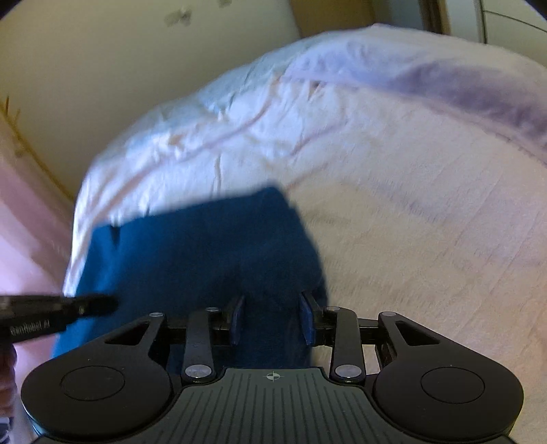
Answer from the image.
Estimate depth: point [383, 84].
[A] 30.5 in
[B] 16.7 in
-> [B] 16.7 in
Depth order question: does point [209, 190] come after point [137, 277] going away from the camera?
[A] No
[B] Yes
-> [B] Yes
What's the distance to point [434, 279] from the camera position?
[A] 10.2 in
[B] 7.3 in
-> [B] 7.3 in
